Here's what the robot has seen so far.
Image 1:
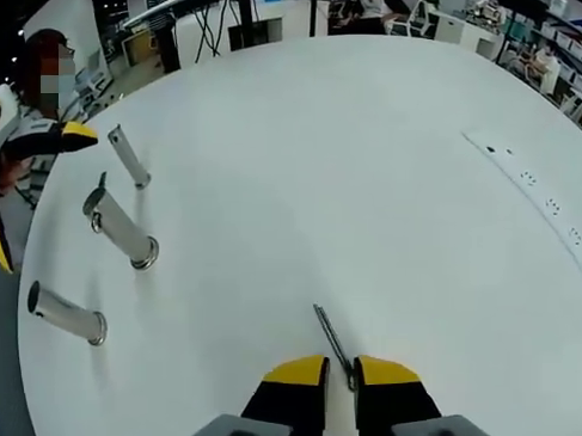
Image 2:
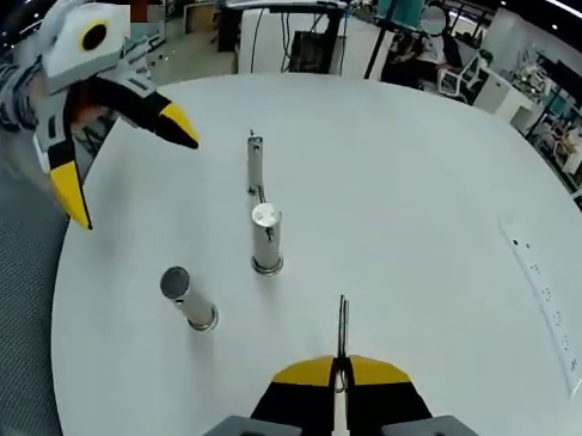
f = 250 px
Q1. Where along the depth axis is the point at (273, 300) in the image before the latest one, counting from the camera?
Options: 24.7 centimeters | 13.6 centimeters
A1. 13.6 centimeters

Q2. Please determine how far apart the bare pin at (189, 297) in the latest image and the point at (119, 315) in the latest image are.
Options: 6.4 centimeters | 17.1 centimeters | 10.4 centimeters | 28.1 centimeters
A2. 10.4 centimeters

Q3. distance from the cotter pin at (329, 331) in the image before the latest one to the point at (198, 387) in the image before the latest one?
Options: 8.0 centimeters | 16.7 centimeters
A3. 8.0 centimeters

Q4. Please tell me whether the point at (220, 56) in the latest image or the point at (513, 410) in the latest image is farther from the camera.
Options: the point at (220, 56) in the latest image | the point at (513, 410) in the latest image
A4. the point at (220, 56) in the latest image

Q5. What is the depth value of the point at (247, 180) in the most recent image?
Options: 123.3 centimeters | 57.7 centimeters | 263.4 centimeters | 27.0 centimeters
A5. 27.0 centimeters

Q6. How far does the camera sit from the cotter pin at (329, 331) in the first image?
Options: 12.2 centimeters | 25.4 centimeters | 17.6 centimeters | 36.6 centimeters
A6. 12.2 centimeters

